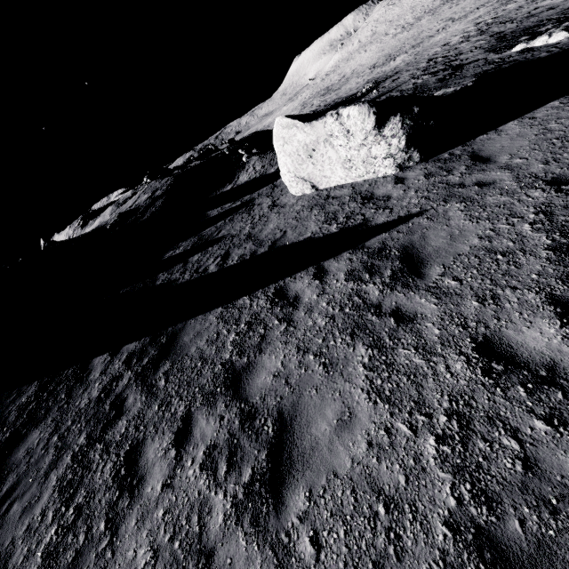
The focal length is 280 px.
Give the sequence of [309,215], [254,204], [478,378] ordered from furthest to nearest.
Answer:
[254,204], [309,215], [478,378]

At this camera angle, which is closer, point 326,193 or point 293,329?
point 293,329

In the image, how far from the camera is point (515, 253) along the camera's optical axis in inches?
180

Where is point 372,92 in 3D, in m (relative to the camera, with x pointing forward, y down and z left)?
(23.23, -15.65, -7.22)

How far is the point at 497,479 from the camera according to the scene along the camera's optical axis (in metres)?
2.74

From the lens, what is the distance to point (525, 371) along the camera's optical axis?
330 centimetres

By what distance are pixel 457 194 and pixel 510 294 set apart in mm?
3344

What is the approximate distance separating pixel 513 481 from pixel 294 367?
9.68 ft

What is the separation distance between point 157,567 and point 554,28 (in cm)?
2165

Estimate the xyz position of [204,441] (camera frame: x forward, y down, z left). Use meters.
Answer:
(4.51, 2.49, 1.26)

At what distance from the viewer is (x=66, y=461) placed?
17.9 feet

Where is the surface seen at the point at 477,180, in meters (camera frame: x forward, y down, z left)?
(6.53, -2.38, -4.44)

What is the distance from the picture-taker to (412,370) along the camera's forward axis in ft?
12.8

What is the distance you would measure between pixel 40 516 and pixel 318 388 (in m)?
5.21

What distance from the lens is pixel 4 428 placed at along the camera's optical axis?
7.13m

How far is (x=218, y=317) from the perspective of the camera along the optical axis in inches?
274

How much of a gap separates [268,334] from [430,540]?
12.3 feet

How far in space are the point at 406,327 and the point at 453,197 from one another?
3838 millimetres

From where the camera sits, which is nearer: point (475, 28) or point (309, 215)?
point (309, 215)

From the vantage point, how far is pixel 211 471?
4.09 m

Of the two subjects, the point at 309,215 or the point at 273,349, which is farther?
the point at 309,215

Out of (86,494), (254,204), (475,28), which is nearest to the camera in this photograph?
(86,494)

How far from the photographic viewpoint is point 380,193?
8164 mm
